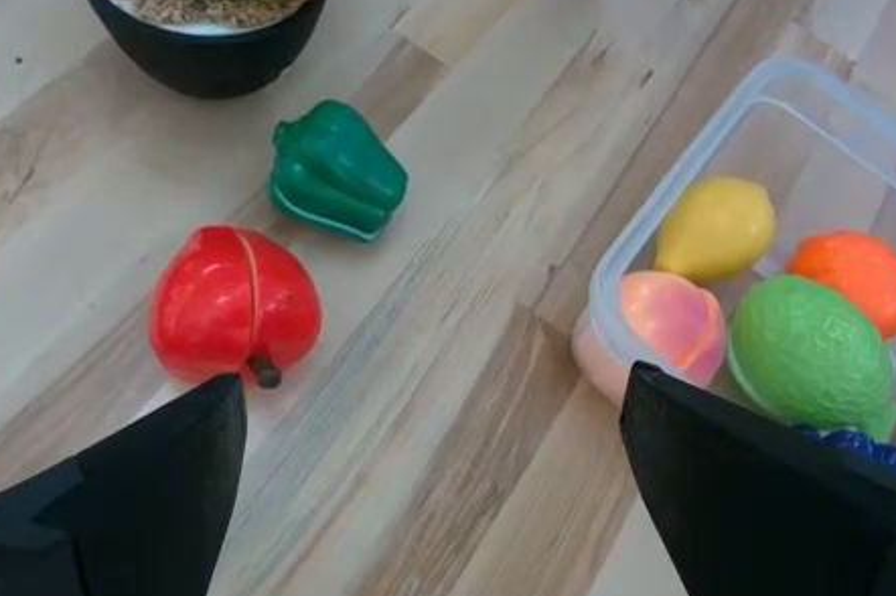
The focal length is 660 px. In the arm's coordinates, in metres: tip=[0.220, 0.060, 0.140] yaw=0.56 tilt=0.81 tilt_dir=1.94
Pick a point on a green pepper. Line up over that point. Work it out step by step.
Green pepper: pixel (337, 183)
Spot straight below the gripper: (318, 504)
Error right in the image ≈ -0.002 m
Error up in the image ≈ 0.114 m
Image right, in the arm's axes = (cos(yaw), sin(yaw)) = (cos(0.56), sin(0.56)) = (0.847, 0.531)
Image up, in the arm's axes = (-sin(yaw), cos(yaw)) = (-0.531, 0.847)
Move = error right · image right + error up · image up = -0.002 · (0.847, 0.531) + 0.114 · (-0.531, 0.847) = (-0.062, 0.095) m
Goal = tip + move = (0.220, 0.060) + (-0.062, 0.095) = (0.158, 0.155) m
Length of the move = √((-0.062)² + 0.095²) = 0.113 m
Lined up to begin with (within 0.02 m)? 0.113 ≥ 0.02, so no
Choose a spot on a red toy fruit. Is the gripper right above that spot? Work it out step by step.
Red toy fruit: pixel (234, 317)
Spot straight below the gripper: (318, 504)
Error right in the image ≈ -0.036 m
Error up in the image ≈ 0.052 m
Image right, in the arm's axes = (cos(yaw), sin(yaw)) = (cos(0.56), sin(0.56)) = (0.847, 0.531)
Image up, in the arm's axes = (-sin(yaw), cos(yaw)) = (-0.531, 0.847)
Move = error right · image right + error up · image up = -0.036 · (0.847, 0.531) + 0.052 · (-0.531, 0.847) = (-0.058, 0.025) m
Goal = tip + move = (0.220, 0.060) + (-0.058, 0.025) = (0.162, 0.085) m
Length of the move = √((-0.058)² + 0.025²) = 0.063 m
Lined up (within 0.02 m)? 0.063 ≥ 0.02, so no
